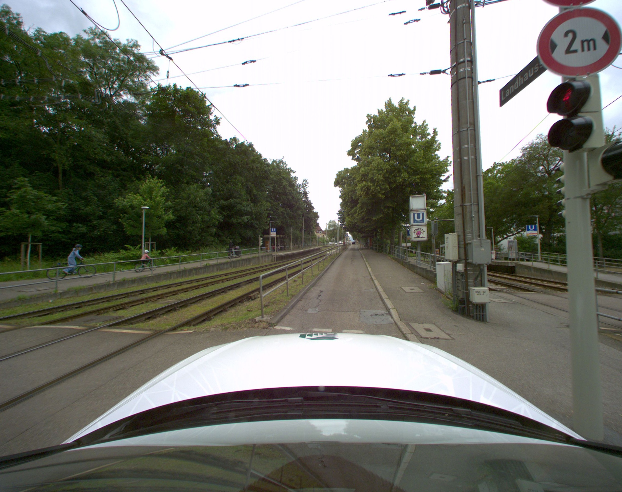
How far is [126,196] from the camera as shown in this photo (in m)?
20.3

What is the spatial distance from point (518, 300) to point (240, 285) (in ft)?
36.9

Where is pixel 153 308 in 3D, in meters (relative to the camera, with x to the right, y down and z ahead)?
(-4.92, 1.91, 7.10)

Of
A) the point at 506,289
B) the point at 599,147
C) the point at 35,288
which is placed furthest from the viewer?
the point at 506,289

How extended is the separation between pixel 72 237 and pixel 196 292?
1779 centimetres

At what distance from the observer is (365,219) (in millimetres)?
20740

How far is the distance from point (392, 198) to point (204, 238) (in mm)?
18920

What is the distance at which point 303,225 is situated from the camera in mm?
58680

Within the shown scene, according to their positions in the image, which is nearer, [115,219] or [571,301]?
[571,301]

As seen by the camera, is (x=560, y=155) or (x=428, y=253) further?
(x=428, y=253)

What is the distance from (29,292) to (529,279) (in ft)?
87.6

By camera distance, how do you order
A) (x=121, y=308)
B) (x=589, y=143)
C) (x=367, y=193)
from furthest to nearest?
(x=367, y=193)
(x=121, y=308)
(x=589, y=143)

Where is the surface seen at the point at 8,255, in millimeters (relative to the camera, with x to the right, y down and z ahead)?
(-24157, 849, 18306)

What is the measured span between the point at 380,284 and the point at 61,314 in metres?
9.49

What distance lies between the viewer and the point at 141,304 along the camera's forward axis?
783cm

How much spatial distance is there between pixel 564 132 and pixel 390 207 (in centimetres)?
1812

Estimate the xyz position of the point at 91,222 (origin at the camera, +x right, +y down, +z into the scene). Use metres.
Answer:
(-19.49, -1.90, 20.24)

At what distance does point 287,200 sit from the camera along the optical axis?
45.1 meters

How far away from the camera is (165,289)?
34.2 feet

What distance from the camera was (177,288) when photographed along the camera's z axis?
10.9 metres

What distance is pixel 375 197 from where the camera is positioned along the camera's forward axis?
19.1 metres

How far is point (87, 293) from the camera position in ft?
30.6

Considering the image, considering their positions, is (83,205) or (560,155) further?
(83,205)
